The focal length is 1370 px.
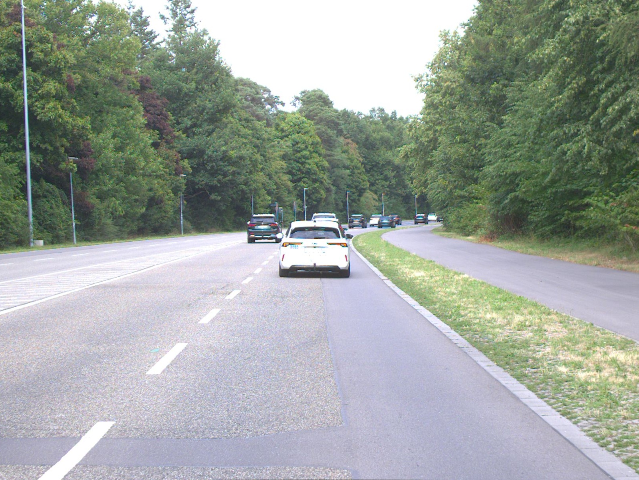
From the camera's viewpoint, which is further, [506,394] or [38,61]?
[38,61]

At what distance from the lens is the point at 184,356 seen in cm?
1476

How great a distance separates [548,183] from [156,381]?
39176mm

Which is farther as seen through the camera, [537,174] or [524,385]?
[537,174]

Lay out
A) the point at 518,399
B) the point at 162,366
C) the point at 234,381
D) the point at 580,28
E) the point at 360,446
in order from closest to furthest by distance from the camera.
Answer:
the point at 360,446
the point at 518,399
the point at 234,381
the point at 162,366
the point at 580,28

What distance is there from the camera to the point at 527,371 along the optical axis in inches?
539

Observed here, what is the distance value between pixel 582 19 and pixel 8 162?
44073 mm

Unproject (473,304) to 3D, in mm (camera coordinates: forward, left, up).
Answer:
(23246, -2616, -1088)

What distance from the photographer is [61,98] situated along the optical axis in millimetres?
79268

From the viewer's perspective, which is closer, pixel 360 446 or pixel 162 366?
pixel 360 446

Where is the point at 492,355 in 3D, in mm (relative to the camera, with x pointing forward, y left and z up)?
(15306, -1933, -1278)

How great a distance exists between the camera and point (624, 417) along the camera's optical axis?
34.5ft

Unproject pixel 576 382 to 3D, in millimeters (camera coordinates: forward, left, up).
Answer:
(12589, -2361, -1294)

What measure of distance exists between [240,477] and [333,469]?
668 mm

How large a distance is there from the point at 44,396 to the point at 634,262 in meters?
26.9

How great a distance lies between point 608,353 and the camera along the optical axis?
1495 cm

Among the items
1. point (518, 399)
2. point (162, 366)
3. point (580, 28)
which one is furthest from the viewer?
point (580, 28)

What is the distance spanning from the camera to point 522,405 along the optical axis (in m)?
11.3

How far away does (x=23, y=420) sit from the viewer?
10239 mm

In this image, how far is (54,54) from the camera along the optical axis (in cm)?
7853

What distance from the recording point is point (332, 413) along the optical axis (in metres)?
10.7

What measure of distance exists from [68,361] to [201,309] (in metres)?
7.62

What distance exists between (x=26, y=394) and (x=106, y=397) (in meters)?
0.74
